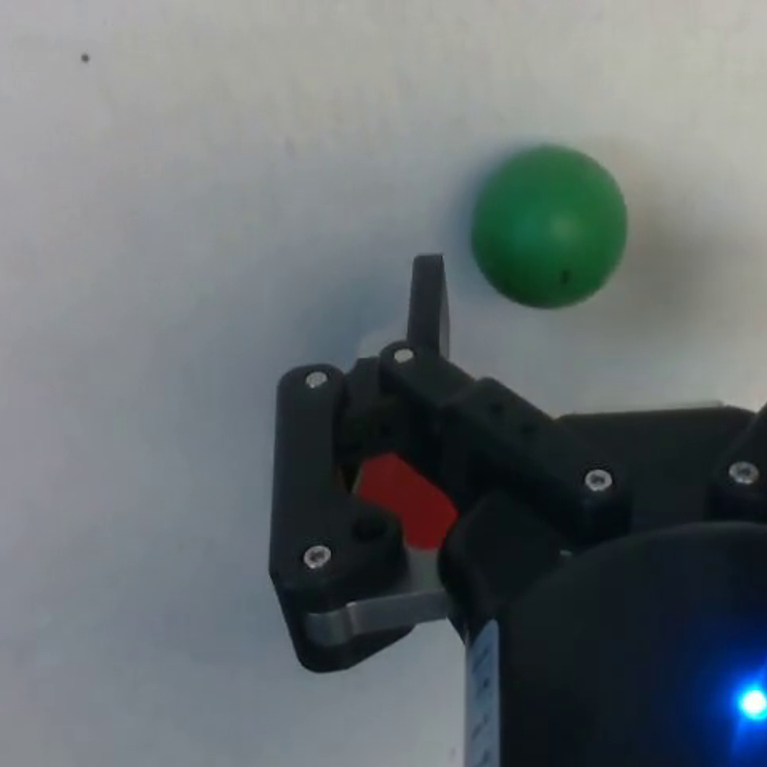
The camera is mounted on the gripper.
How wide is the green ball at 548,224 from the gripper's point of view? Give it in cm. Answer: 4.2
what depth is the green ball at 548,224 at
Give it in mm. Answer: 252
